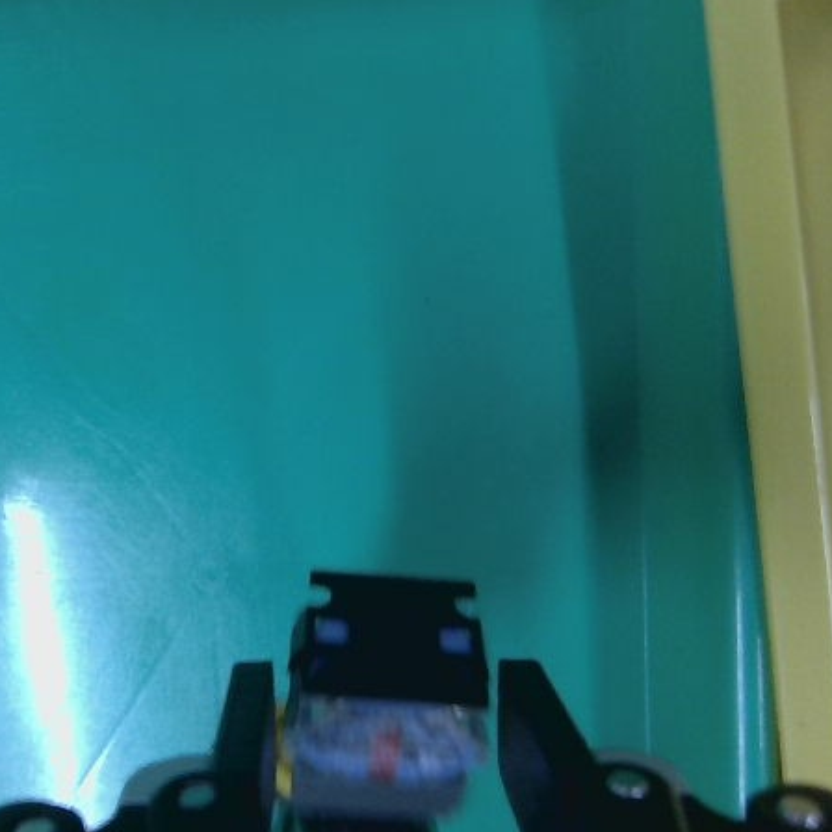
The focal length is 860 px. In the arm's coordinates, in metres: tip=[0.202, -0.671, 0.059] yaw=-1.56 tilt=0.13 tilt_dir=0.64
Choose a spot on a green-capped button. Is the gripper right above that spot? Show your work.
Green-capped button: at (383, 717)
Where the gripper would land: (386, 718)
Gap right in the picture ≈ -0.001 m
Gap up in the picture ≈ 0.010 m
Picture right, in the arm's axes = (cos(yaw), sin(yaw)) = (cos(-1.56), sin(-1.56)) = (0.011, -1.000)
Picture up, in the arm's axes = (-sin(yaw), cos(yaw)) = (1.000, 0.011)
Move = gap right · picture right + gap up · picture up = -0.001 · (0.011, -1.000) + 0.010 · (1.000, 0.011) = (0.010, 0.001) m
Goal = tip + move = (0.202, -0.671) + (0.010, 0.001) = (0.212, -0.670) m
Length of the move = √(0.010² + 0.001²) = 0.010 m
Lined up (within 0.02 m)? 0.010 < 0.02, so yes
